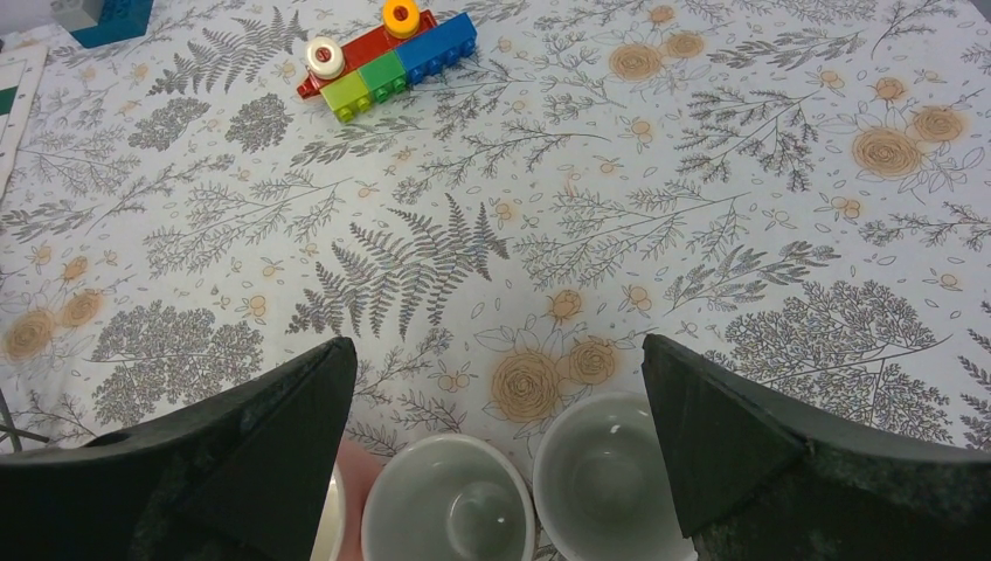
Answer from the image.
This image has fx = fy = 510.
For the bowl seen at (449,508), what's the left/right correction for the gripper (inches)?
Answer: left 1.1
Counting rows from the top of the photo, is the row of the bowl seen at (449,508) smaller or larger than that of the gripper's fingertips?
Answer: larger
